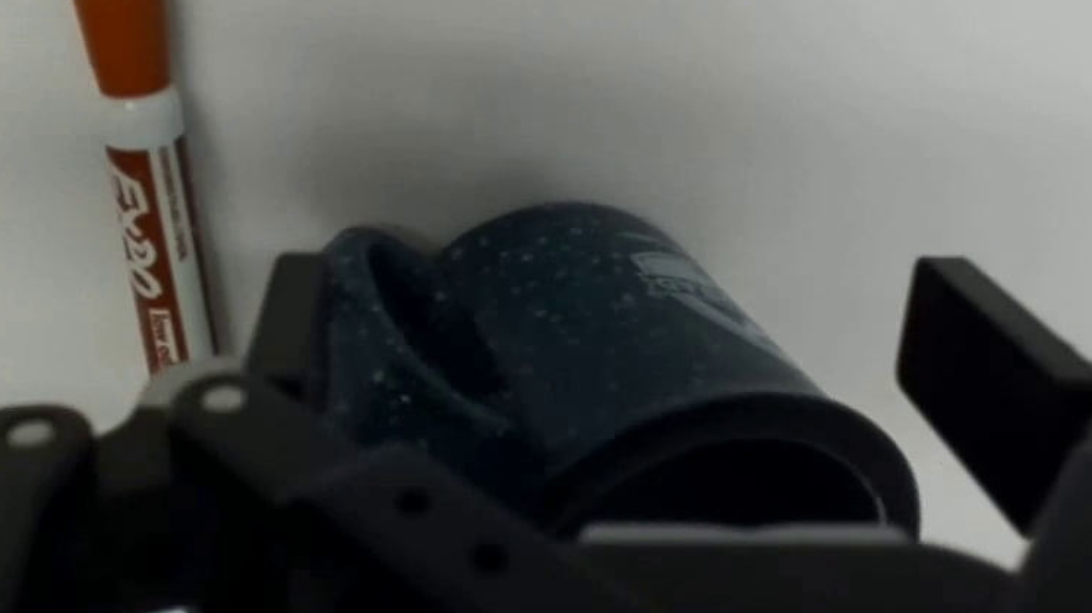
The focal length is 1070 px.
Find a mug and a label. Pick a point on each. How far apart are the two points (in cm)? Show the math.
Mug: at (551, 354), depth ≈ 19.6 cm
Label: at (147, 171), depth ≈ 20.8 cm
Difference in the image plane ≈ 8.4 cm
Depth difference = 20.8 - 19.6 = 1.2 cm
Total distance = √(difference in the image plane² + depth difference²) = √(8.4² + 1.2²) = 8.5 cm
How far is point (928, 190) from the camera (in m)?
0.289
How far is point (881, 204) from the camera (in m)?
0.288
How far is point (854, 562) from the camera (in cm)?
9.3
